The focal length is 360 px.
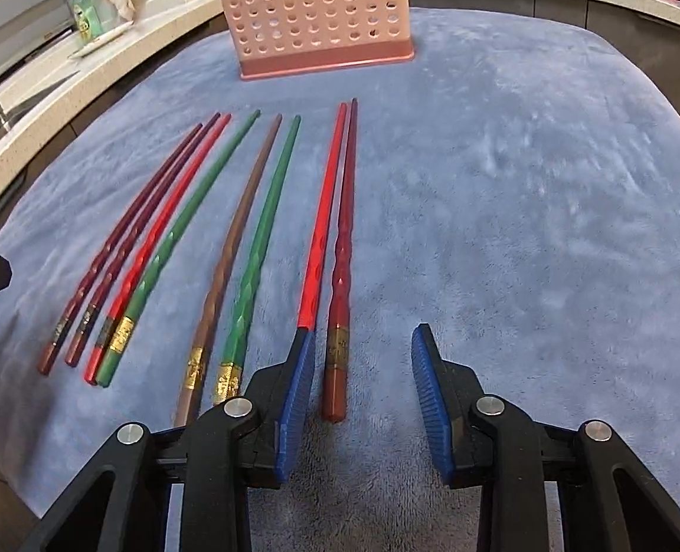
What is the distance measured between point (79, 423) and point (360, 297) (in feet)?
0.539

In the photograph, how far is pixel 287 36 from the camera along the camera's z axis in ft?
0.984

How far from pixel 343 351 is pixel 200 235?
117 millimetres

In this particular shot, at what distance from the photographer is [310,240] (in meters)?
0.191

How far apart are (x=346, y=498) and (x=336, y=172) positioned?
7.09 inches

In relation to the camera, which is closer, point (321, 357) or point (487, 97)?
point (321, 357)

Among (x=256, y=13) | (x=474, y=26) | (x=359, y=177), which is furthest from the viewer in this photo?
(x=474, y=26)

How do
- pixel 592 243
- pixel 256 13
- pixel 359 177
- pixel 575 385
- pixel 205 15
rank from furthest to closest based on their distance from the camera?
pixel 205 15
pixel 256 13
pixel 359 177
pixel 592 243
pixel 575 385

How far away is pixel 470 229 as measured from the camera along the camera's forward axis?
17.7cm

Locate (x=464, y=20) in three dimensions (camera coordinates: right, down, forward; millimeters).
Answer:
(167, -348, 391)

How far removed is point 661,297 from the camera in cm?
13.1

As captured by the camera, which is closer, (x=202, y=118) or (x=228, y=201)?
(x=228, y=201)

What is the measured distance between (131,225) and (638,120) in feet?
1.358

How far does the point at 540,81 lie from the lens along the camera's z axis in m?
0.263

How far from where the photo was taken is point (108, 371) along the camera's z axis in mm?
158

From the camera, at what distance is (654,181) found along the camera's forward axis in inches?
6.81

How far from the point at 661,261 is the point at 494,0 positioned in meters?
0.685

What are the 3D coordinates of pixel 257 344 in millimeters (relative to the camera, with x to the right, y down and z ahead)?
(-37, 31, 160)

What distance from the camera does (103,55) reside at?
1.583ft

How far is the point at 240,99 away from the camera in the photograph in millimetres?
313

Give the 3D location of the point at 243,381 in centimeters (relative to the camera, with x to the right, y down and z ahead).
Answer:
(-4.2, 4.6, 15.1)

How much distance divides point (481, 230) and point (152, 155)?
0.271 m

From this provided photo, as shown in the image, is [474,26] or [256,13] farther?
[474,26]
